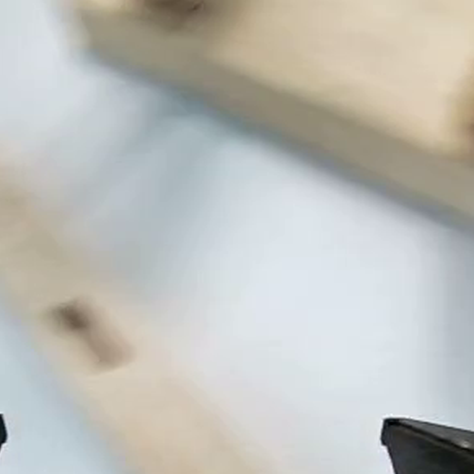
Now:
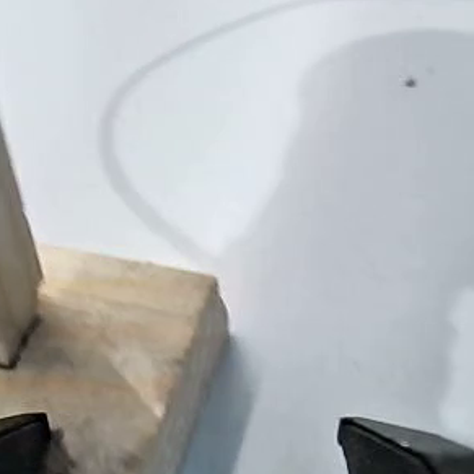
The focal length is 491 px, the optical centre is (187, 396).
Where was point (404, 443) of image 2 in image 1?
on the gripper
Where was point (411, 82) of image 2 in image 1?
out of view
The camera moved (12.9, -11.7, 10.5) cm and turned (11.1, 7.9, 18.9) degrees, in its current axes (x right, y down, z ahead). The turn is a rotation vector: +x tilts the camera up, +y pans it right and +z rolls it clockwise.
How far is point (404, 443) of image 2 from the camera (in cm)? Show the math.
Same point in image 1: it moves with the camera, so can't triangulate
Estimated depth ≈ 7.6 cm
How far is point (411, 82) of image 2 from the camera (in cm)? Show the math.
Same point in image 1: out of view, so can't triangulate
Estimated depth ≈ 17.5 cm
